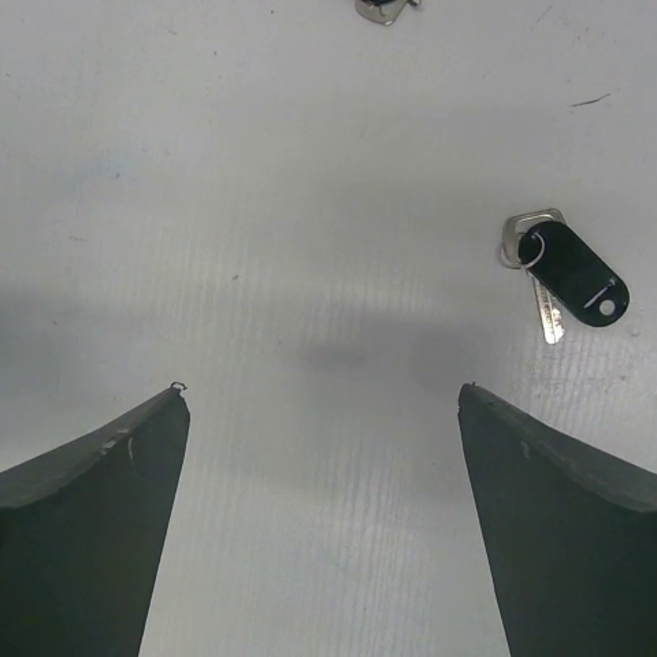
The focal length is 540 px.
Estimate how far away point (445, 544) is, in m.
0.225
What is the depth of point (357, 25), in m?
0.224
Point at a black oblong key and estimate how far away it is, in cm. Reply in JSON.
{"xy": [552, 252], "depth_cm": 20.6}
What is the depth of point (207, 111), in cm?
24.1
